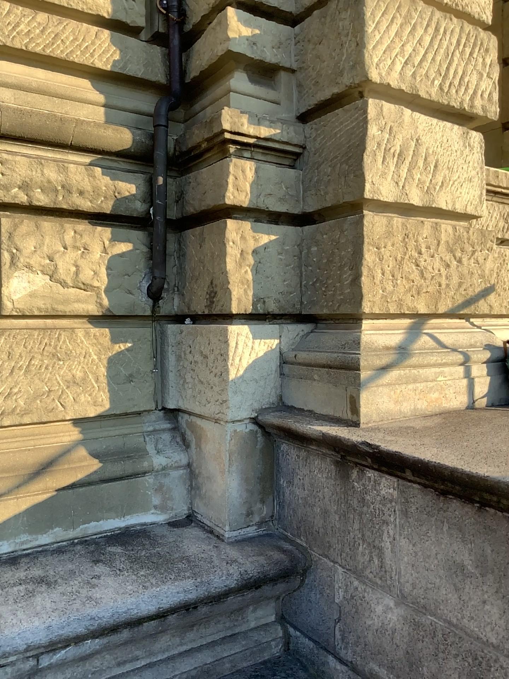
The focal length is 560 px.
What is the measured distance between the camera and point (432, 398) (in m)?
2.51

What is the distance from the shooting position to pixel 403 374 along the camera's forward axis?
248cm

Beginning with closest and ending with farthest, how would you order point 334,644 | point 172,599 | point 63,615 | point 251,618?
1. point 63,615
2. point 172,599
3. point 334,644
4. point 251,618

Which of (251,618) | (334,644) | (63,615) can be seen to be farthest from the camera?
(251,618)

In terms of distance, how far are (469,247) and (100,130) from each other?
1.95 m

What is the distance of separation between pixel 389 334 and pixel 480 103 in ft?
4.47

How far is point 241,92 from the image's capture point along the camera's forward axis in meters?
2.84

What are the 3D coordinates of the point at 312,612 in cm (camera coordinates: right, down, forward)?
(27, 128, 257)

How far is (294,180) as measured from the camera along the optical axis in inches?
112

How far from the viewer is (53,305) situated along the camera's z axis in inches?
105

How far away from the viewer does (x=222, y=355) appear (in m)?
2.67

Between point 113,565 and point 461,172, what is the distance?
247 cm

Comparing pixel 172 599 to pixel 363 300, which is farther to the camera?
pixel 363 300

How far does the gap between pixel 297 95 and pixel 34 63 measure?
4.25 feet

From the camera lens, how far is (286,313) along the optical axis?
274 cm

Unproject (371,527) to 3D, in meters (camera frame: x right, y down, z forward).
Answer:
(0.47, 0.78, 2.25)

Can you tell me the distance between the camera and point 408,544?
208 cm

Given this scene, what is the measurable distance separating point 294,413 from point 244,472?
0.39m

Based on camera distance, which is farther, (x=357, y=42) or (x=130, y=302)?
(x=130, y=302)

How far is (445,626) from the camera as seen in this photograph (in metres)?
1.95

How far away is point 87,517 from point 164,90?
2214mm

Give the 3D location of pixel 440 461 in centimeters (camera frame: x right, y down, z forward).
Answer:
(62, 43, 186)

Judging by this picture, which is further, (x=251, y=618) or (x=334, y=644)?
(x=251, y=618)
